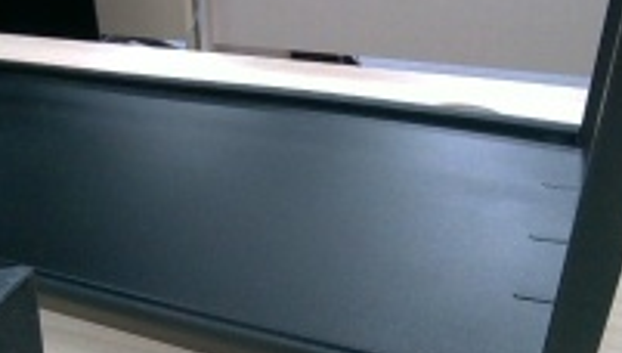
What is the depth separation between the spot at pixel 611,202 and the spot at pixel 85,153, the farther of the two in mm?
The spot at pixel 85,153 is farther from the camera than the spot at pixel 611,202 by 175 mm.
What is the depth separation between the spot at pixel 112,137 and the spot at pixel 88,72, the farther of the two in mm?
The spot at pixel 88,72 is farther from the camera than the spot at pixel 112,137 by 75 mm.
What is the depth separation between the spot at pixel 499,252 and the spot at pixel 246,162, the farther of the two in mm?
The spot at pixel 246,162 is farther from the camera than the spot at pixel 499,252 by 62 mm.
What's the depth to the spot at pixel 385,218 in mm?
The z-distance from the camera to the spot at pixel 385,218 is 255 mm.
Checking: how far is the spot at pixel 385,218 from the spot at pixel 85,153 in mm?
From the spot at pixel 385,218 to the spot at pixel 85,153 it is 144 mm.
